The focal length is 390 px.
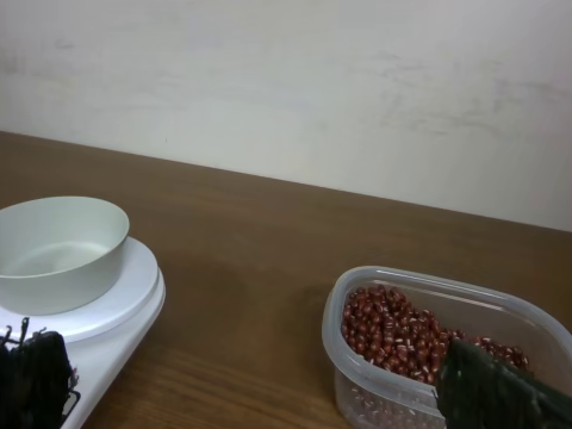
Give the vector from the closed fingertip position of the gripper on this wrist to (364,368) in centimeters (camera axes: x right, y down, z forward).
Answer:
(5.2, 5.5, 13.2)

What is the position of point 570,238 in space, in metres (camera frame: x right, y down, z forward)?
(0.393, 0.034, 0.561)

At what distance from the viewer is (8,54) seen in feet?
2.13

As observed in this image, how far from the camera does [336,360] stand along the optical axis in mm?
235

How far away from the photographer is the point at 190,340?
0.32 meters

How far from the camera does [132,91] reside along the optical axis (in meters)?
0.63

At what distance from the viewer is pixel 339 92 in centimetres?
56.2

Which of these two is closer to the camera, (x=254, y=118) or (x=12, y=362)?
(x=12, y=362)

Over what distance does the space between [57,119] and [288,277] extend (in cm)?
56.0

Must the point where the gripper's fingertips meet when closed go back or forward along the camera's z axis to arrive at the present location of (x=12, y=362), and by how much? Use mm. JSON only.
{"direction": "back", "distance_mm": 23}

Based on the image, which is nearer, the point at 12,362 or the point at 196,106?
the point at 12,362

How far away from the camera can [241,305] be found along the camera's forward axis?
0.37 m

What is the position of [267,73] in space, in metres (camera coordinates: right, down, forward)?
(-0.028, -0.209, 0.571)

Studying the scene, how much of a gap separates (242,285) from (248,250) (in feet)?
0.21

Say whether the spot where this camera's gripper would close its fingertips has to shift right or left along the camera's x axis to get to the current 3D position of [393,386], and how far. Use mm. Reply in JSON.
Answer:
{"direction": "right", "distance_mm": 67}

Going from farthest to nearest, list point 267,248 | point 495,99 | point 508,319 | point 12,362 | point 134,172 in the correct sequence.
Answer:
point 134,172 → point 495,99 → point 267,248 → point 508,319 → point 12,362

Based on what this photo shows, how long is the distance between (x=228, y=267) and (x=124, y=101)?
0.40 metres

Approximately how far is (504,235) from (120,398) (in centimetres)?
51.7

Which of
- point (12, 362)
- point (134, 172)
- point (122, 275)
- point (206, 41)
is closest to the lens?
point (12, 362)

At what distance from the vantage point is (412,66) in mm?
527

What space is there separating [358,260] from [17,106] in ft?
2.26

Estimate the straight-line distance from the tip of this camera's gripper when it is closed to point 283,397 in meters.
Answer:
0.22

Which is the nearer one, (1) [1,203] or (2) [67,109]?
(1) [1,203]

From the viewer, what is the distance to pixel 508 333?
0.30 meters

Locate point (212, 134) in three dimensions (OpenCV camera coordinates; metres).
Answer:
(-0.122, -0.133, 0.634)

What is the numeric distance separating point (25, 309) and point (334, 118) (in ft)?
1.51

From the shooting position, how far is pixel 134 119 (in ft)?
2.15
